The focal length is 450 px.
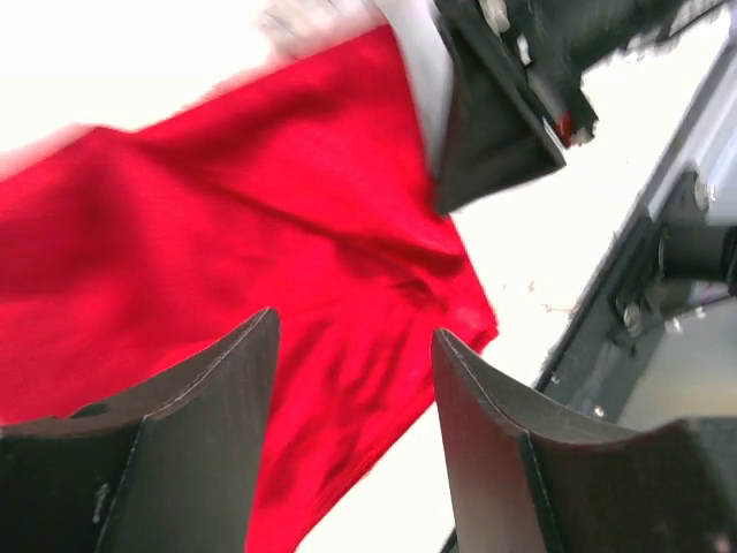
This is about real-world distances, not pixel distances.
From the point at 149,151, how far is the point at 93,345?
9.0 cm

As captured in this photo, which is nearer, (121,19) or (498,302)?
(121,19)

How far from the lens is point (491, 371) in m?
0.10

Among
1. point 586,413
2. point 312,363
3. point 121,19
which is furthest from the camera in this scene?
point 586,413

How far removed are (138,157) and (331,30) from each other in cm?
12.5

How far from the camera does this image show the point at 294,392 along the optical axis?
25.5 cm

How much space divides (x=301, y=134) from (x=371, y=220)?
0.06 metres

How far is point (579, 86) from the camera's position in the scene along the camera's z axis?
19.9 centimetres

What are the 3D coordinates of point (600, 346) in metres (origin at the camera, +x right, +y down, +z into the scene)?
(0.218, 0.061, 0.426)

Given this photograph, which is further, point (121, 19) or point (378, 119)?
point (378, 119)

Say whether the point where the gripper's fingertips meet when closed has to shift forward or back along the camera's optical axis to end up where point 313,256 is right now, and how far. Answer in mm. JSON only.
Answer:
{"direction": "forward", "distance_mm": 104}

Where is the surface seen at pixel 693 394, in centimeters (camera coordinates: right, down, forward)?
(39.8, 13.9, 55.1)

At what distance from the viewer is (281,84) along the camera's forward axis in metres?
0.23

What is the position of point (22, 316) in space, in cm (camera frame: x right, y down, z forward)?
(-14.3, 1.4, 18.2)

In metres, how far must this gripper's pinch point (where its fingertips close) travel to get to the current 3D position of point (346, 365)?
0.13

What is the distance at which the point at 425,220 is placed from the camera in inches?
11.43

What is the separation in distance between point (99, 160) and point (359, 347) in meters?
0.17

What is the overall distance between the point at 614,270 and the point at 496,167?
0.25m

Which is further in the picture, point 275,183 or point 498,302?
point 498,302

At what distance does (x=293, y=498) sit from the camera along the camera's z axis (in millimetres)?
262

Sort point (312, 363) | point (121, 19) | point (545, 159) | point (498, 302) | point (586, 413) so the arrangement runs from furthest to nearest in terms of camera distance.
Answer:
point (586, 413) → point (498, 302) → point (312, 363) → point (545, 159) → point (121, 19)

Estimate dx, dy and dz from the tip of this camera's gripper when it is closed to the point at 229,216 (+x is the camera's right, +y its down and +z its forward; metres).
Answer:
(-0.065, -0.052, 0.076)

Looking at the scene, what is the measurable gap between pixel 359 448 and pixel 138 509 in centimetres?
23.3

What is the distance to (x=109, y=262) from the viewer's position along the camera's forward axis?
0.20 metres

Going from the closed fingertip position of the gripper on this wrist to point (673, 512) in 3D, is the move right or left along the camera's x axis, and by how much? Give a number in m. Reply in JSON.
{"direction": "right", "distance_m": 0.031}

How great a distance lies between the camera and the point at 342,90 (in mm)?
249

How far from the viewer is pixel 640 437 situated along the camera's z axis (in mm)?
39
